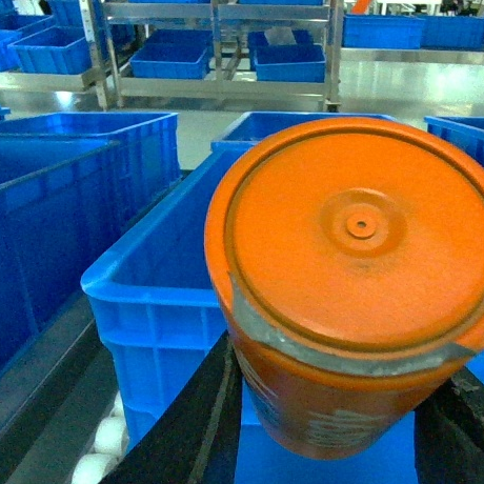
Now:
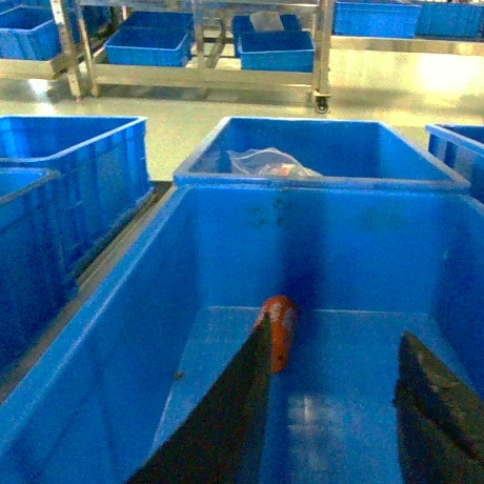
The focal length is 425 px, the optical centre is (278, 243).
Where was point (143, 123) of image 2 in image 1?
[175, 117]
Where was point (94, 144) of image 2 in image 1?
[139, 128]
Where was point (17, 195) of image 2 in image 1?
[94, 152]
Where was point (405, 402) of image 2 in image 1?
on the gripper
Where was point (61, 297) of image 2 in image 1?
hidden
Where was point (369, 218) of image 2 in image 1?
hidden
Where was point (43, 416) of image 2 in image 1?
[156, 238]
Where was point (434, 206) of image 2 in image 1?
hidden
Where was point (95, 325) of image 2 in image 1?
[177, 205]
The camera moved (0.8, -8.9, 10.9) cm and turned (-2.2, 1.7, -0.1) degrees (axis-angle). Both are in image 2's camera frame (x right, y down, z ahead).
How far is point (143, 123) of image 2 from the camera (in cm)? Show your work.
Same point in image 1: (175, 117)
Lens distortion: small
Without the rotation = (175, 117) rotated by (2.2, -1.7, 0.1) degrees = (160, 98)
Shift in y = 98 - 123 = -25 px
Pixels from centre = 98 - 243 = -145 px
Depth = (focal length × move down - pixels from centre × move ahead) / shift = (425 × (-8.9) - (-145) × 10.9) / (-25) = (-3782.5 - (-1580.5)) / (-25) = -2202 / (-25) = 88.1 cm
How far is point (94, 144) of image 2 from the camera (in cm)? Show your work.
Same point in image 1: (139, 128)
Lens distortion: small
Without the rotation = (139, 128) rotated by (2.2, -1.7, 0.1) degrees = (123, 109)
Shift in y = 109 - 144 = -35 px
Pixels from centre = 109 - 243 = -134 px
Depth = (focal length × move down - pixels from centre × move ahead) / shift = (425 × (-8.9) - (-134) × 10.9) / (-35) = (-3782.5 - (-1460.6)) / (-35) = -2321.9 / (-35) = 66.3 cm
